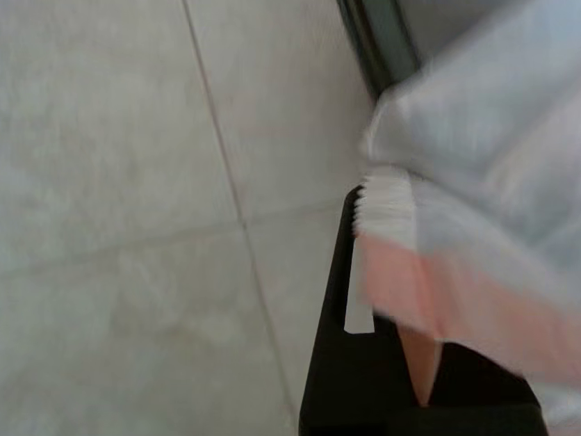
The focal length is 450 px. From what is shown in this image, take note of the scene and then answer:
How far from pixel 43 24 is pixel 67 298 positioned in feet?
0.734

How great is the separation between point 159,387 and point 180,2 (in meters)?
0.330

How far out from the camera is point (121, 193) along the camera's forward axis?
39.6 centimetres

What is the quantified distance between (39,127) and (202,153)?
0.428 feet

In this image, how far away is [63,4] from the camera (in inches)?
14.51

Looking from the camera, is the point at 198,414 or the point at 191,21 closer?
the point at 191,21

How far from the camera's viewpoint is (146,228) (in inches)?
15.75

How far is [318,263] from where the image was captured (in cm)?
39.8

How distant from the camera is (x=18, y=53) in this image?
0.379 metres

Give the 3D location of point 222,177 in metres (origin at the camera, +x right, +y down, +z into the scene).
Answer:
(-0.056, -0.034, 0.387)

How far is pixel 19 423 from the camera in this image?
0.447 metres

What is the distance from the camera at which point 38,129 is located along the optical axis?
39.0cm

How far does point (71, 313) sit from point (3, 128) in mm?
162

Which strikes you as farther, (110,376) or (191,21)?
(110,376)

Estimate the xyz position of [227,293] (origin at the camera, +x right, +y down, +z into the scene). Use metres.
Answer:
(-0.054, 0.065, 0.406)

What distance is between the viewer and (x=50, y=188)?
15.73 inches

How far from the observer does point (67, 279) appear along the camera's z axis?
0.415 meters

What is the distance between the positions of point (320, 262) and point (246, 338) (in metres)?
0.097

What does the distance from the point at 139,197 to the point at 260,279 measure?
0.121 m

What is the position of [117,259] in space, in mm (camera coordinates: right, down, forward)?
(-147, 35, 407)
